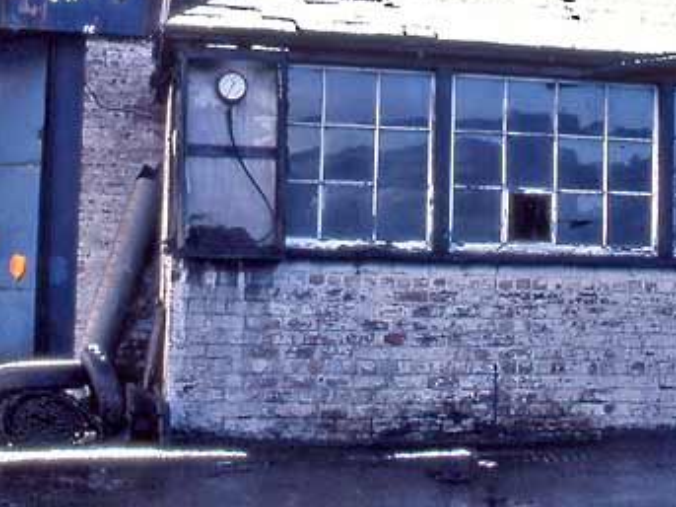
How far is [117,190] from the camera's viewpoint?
12.7m

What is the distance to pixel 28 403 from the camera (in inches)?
363

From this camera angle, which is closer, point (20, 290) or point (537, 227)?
point (537, 227)

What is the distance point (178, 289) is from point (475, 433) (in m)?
3.14

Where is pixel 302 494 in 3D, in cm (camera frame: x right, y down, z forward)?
(-28, 183, 772)

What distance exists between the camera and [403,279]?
9518mm

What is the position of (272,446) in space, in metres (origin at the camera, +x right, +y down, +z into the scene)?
(-0.60, 1.75, 9.17)

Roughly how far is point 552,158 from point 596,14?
1779 millimetres

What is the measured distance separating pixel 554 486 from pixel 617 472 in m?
0.84

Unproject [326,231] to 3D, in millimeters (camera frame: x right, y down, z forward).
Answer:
(-116, -210, 9473)

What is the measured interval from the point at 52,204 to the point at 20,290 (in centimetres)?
119

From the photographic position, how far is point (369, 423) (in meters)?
9.41

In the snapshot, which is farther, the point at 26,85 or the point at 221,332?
the point at 26,85

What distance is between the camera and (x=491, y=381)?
31.8 ft

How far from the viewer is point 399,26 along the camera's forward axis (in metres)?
9.50

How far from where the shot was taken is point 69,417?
9.27 meters

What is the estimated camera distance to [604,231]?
33.4 feet

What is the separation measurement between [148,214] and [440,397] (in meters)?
4.46

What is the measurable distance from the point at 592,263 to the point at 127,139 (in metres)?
6.09

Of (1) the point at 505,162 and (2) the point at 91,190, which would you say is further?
(2) the point at 91,190

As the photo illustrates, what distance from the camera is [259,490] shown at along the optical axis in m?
7.80
